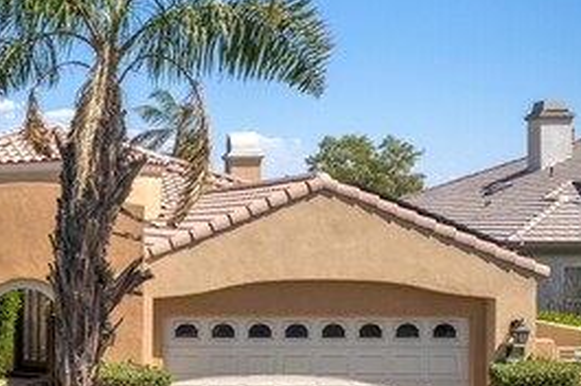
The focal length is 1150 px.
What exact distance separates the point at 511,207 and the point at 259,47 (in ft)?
57.3

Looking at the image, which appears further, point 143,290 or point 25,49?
point 143,290

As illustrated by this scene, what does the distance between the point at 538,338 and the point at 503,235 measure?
8.90 meters

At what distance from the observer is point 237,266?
1691 centimetres

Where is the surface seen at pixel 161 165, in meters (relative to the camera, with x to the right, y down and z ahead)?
(-2.69, -0.58, 23.91)

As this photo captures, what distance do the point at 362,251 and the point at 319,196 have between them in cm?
104

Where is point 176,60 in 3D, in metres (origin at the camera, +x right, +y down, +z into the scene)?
(-1.25, -1.45, 12.67)

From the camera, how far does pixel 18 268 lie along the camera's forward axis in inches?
640

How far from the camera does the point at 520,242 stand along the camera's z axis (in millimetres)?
26451

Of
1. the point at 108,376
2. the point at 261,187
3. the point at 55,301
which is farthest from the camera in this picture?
the point at 261,187

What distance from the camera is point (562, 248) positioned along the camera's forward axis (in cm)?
2654

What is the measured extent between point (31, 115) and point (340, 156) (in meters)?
43.4

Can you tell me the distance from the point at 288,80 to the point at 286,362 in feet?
18.5

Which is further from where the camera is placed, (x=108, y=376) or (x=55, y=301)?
(x=108, y=376)

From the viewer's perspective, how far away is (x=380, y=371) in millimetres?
17540

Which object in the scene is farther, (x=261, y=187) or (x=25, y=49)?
(x=261, y=187)

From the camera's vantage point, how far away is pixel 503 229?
90.3 ft

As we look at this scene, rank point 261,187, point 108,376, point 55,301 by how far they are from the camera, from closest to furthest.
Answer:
point 55,301
point 108,376
point 261,187

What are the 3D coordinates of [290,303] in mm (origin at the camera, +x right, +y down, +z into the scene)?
(-4, 1659, 17282)

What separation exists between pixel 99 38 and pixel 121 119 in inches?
36.8

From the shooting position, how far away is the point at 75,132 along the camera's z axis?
468 inches

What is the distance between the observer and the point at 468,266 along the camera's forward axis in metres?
17.5

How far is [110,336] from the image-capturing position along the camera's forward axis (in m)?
12.6
